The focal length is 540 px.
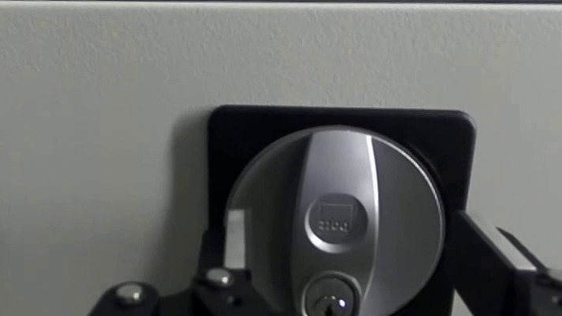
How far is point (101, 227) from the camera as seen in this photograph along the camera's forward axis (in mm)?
214

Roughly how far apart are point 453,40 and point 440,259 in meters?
0.079

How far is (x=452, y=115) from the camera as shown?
0.194 metres

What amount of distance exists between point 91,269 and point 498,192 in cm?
16.1

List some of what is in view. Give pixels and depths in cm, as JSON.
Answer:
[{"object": "silver knob", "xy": [336, 197], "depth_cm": 19.0}, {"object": "keyhole", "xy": [329, 310], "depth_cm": 19.5}, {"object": "black square plate", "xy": [252, 126], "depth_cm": 19.8}]

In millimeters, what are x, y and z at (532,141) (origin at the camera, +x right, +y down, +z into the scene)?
(90, -6, 203)

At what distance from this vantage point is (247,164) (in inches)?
7.84

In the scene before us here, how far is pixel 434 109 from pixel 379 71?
0.94 inches

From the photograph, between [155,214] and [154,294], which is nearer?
[154,294]

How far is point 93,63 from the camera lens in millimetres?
204

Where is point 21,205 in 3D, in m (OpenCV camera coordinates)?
(-0.105, 0.019, 0.213)

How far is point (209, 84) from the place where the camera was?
0.203 m

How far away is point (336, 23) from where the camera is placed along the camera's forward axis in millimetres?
198

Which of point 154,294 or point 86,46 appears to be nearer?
point 154,294

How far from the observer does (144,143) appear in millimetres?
207

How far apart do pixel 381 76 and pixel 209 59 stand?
0.063 metres

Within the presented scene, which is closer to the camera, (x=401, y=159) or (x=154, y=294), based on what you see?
(x=154, y=294)

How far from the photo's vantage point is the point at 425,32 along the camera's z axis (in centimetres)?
19.8
